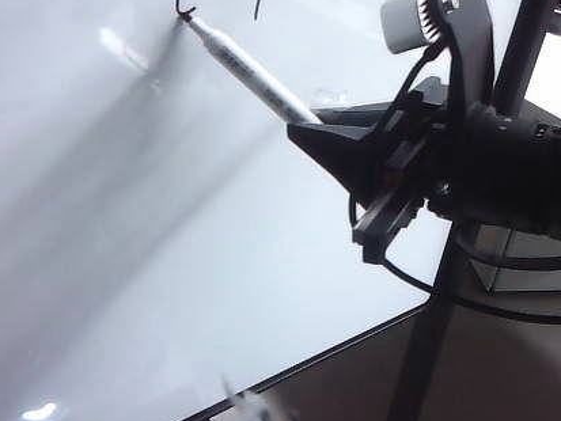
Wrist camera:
> depth from camera for the surface at <60, 285>
(in cm) Round it. Number only.
45
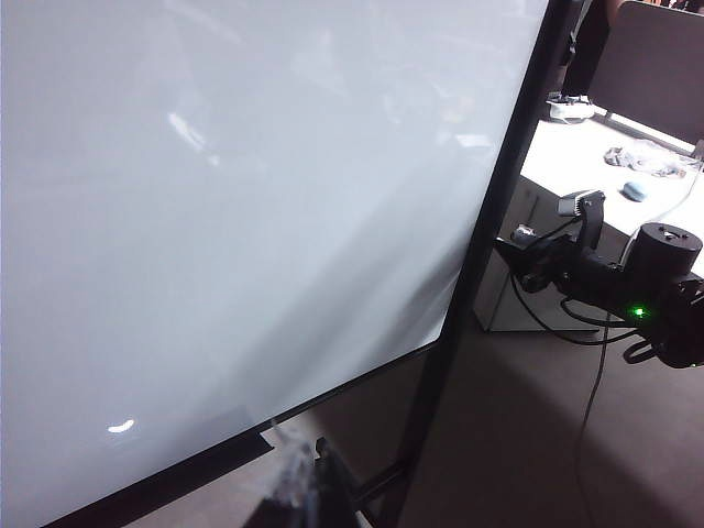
> depth from camera for the surface at <8, 171>
(in cm) Round it. Number only.
31
